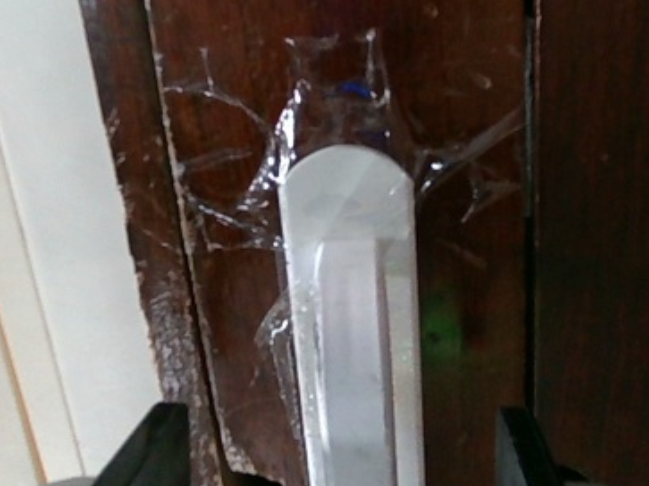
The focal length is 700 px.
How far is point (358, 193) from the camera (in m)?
0.155
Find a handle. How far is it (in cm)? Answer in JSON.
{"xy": [353, 342], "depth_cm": 13.5}
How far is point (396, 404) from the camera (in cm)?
14.5
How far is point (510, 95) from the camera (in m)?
0.154
